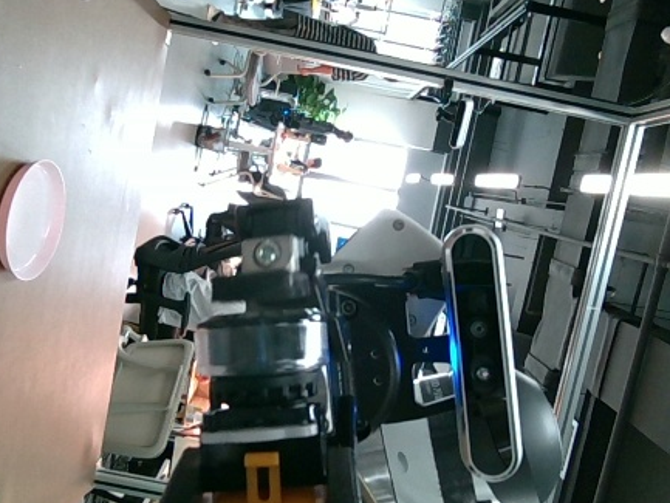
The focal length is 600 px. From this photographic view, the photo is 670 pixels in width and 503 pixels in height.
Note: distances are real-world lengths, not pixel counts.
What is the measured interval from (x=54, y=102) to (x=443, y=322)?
2.599 ft

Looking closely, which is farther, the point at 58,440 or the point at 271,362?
the point at 58,440

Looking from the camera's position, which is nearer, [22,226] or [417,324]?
[417,324]

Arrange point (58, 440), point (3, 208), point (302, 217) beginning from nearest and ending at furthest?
point (302, 217) → point (3, 208) → point (58, 440)

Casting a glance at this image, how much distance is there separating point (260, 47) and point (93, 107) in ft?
1.600

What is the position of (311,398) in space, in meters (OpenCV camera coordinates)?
(-0.006, 0.035, 0.143)

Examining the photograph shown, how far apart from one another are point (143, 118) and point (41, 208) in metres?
0.496

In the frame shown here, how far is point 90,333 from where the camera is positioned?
124.6 cm

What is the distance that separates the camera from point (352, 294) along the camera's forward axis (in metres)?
0.271

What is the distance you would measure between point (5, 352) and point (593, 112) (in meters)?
1.385

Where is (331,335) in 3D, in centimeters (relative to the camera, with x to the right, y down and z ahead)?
(-0.1, 2.7, 19.6)

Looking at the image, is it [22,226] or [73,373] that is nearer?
[22,226]

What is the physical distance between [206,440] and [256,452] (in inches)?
0.47

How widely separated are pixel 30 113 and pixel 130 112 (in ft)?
1.386

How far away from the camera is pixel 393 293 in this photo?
27.1 cm

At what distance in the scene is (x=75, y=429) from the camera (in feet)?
4.171

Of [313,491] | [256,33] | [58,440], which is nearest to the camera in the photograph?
[313,491]

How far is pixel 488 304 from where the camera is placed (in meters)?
0.241

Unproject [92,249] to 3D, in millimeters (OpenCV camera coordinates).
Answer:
(-475, -3, 1148)

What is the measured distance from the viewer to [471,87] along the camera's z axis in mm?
1417

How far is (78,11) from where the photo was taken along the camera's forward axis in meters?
0.877

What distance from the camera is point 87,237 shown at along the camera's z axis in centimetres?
110.5

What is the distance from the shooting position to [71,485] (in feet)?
4.372
